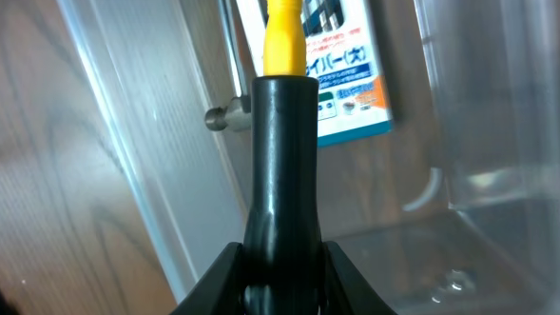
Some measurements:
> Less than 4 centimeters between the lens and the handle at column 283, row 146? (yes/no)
No.
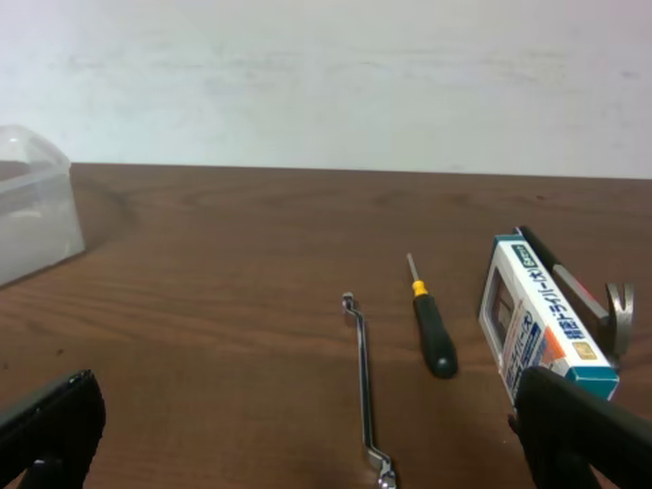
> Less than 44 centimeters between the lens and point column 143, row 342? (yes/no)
Yes.
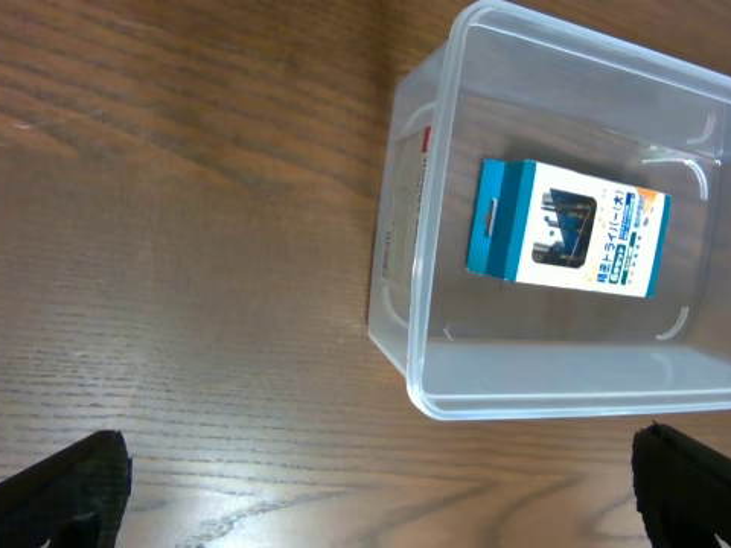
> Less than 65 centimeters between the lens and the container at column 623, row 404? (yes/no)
Yes.
